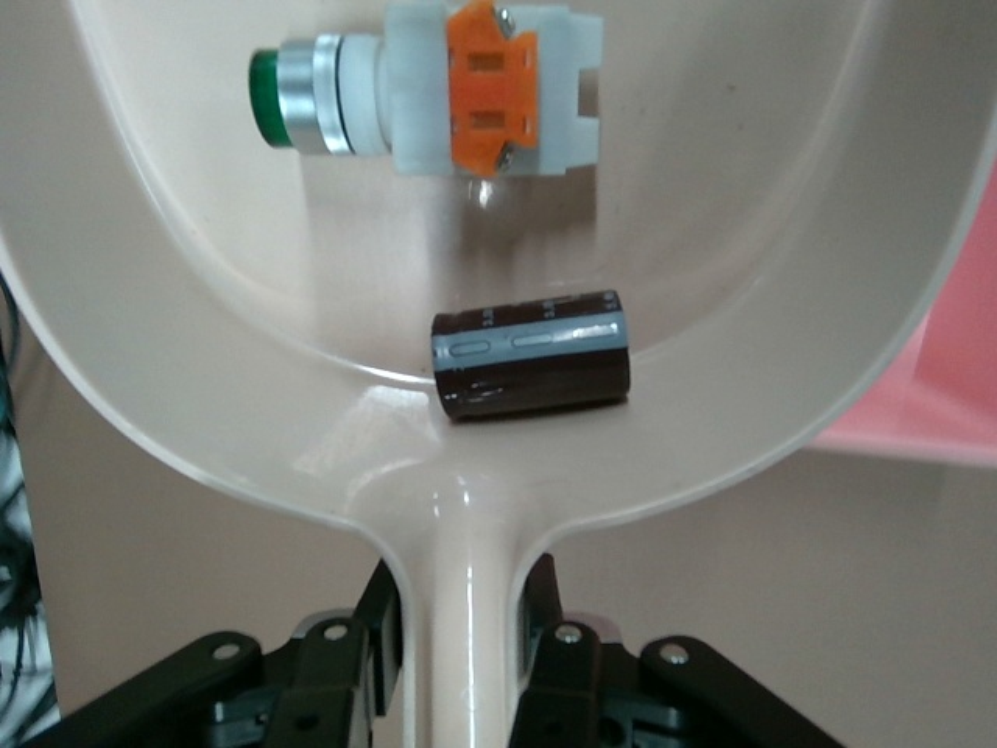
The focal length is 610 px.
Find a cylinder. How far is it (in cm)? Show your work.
Pixel: (531, 357)
Edges: (433, 370), (626, 344)
Size in pixels = sqrt((626 - 433)**2 + (370 - 344)**2) = 195 px
Actual size ~ 5.4 cm
Depth = focal length * actual size / size in pixels = 610 * 5.4 / 195 = 16.9 cm
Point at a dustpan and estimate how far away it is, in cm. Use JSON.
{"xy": [187, 360], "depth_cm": 15.7}
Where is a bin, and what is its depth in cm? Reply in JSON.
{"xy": [935, 404], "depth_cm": 33.3}
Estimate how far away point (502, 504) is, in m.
0.154
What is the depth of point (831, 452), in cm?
38.8
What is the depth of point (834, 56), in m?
0.152
